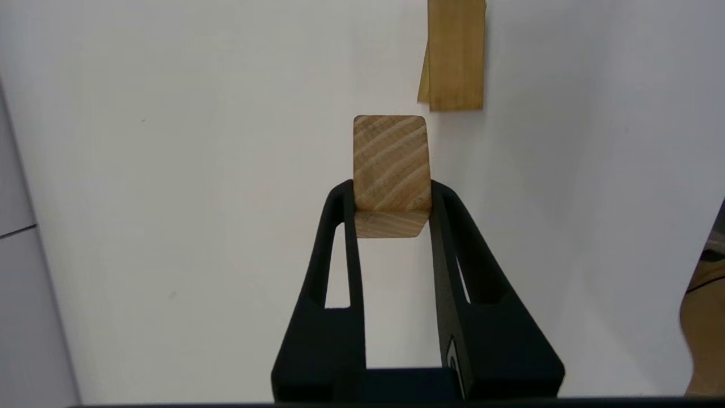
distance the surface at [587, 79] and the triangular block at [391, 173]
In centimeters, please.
Approx. 18.2 cm
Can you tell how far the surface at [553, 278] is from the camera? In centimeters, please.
Approx. 26.9 cm
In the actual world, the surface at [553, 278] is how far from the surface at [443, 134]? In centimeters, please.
Approx. 13.5 cm
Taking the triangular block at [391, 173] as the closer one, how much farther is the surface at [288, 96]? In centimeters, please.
Approx. 15.3 cm
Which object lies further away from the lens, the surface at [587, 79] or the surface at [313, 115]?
The surface at [313, 115]
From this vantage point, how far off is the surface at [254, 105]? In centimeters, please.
Approx. 27.7 cm
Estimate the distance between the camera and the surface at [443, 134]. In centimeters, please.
Approx. 25.4 cm
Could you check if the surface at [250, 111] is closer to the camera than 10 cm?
No
